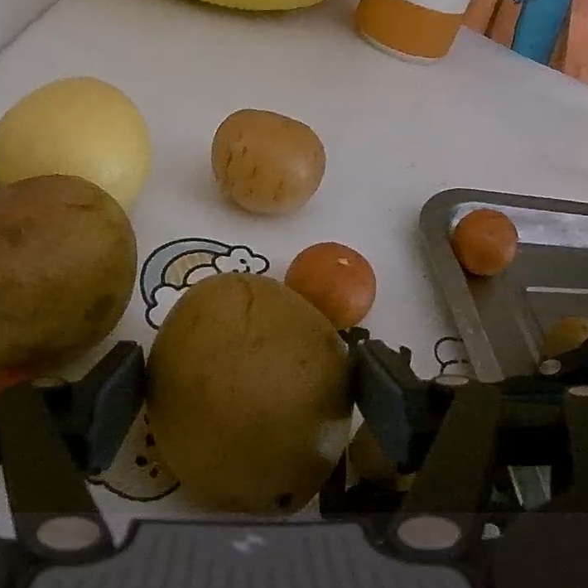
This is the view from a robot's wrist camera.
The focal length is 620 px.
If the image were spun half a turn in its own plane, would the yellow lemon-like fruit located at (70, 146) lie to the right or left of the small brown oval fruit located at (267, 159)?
right
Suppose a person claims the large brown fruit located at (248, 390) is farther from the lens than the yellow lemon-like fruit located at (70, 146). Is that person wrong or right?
wrong
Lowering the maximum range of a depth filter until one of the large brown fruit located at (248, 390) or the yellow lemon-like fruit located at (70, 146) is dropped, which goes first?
the yellow lemon-like fruit
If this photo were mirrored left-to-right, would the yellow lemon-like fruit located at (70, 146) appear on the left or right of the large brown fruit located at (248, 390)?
right
